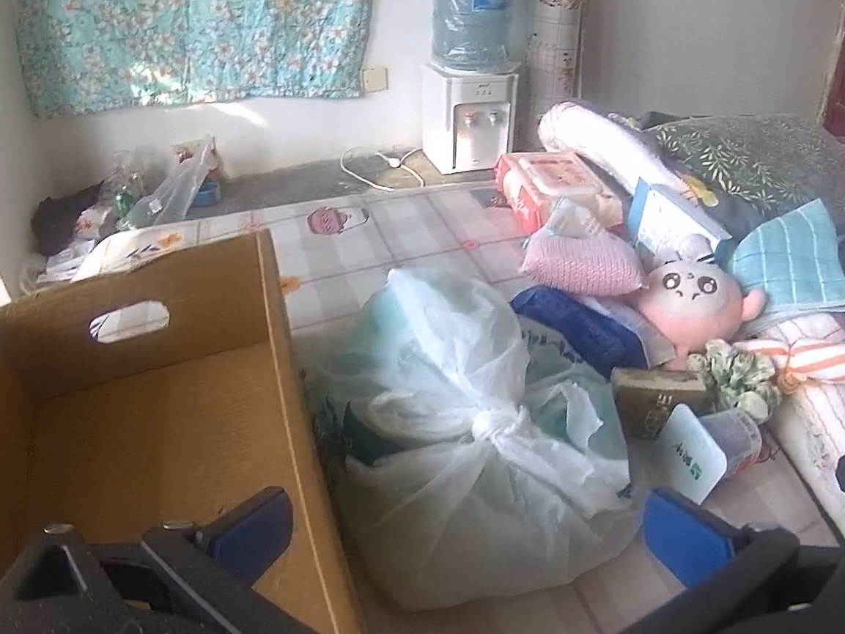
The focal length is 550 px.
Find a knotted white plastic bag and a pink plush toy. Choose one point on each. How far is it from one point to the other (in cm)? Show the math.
Knotted white plastic bag: at (478, 451), depth ≈ 30.5 cm
Pink plush toy: at (691, 305), depth ≈ 44.0 cm
Difference across the image ≈ 21.0 cm
Depth difference = 44.0 - 30.5 = 13.5 cm
Distance = √(difference across the image² + depth difference²) = √(21.0² + 13.5²) = 25.0 cm
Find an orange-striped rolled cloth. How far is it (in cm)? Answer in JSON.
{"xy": [808, 363], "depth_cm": 38.1}
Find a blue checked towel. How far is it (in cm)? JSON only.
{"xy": [794, 261], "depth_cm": 45.2}
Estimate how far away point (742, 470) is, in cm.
39.6
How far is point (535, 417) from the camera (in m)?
0.336
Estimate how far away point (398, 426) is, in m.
0.325
